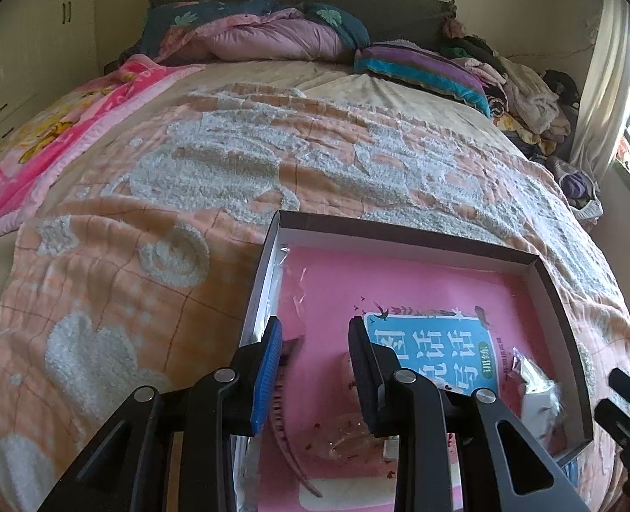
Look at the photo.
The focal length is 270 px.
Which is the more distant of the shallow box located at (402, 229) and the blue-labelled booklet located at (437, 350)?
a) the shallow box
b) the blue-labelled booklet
a
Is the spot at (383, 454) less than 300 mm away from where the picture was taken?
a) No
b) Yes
b
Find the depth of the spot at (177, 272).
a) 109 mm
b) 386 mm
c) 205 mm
c
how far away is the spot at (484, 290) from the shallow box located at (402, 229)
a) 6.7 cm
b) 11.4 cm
b
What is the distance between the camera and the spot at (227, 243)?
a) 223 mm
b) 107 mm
a
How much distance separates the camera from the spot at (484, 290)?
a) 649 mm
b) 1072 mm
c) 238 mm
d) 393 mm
c
